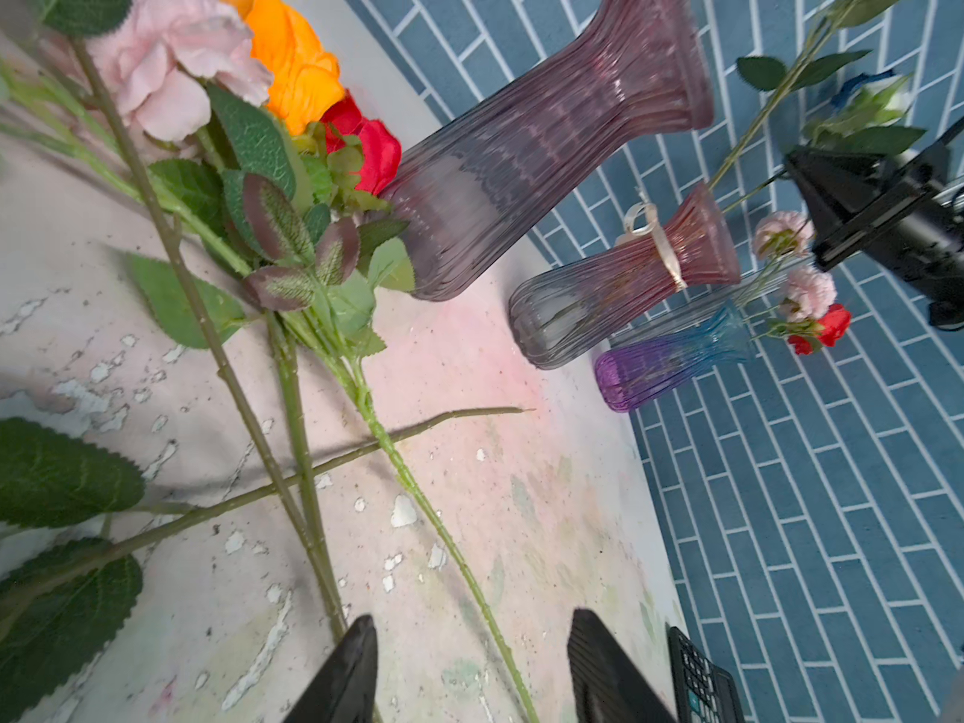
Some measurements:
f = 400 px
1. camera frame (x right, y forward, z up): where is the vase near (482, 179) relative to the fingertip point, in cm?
[0.7, 16.9, 18.2]
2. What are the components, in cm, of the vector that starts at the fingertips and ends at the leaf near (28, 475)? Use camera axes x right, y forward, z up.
[-10.8, 0.4, 3.3]
